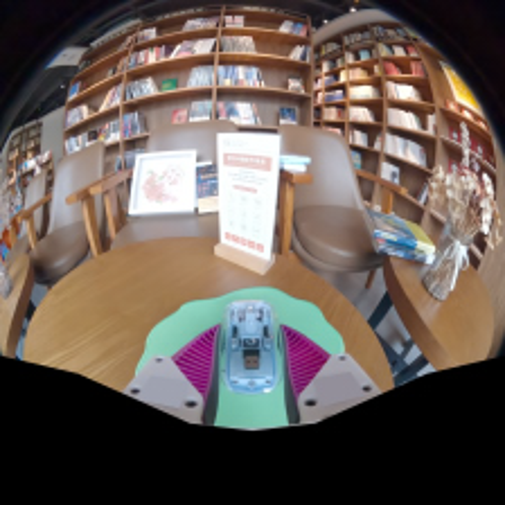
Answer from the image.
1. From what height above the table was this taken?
approximately 21.7 centimeters
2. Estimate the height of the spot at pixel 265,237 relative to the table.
approximately 5.9 centimeters
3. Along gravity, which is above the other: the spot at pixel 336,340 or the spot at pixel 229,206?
the spot at pixel 229,206
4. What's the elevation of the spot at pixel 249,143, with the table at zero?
approximately 20.3 centimeters
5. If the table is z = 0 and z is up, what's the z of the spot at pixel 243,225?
approximately 6.9 centimeters
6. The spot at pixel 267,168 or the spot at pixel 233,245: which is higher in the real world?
the spot at pixel 267,168
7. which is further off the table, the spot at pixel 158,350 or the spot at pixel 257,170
the spot at pixel 257,170
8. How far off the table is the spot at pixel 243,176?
approximately 15.1 centimeters
